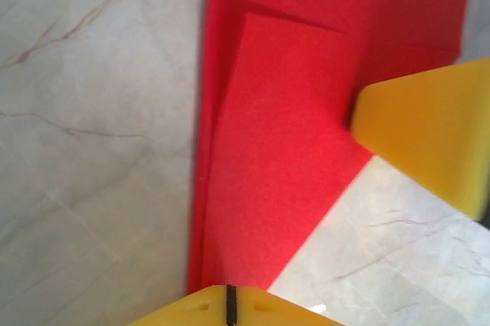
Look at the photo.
Prompt: how much do we translate the arm in the plane normal to the approach direction to target the red paper sheet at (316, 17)
[cm]
Response: 2.0 cm right, then 6.5 cm up

Prompt: After going 7 cm forward, am I still short of the red paper sheet?
Response: no

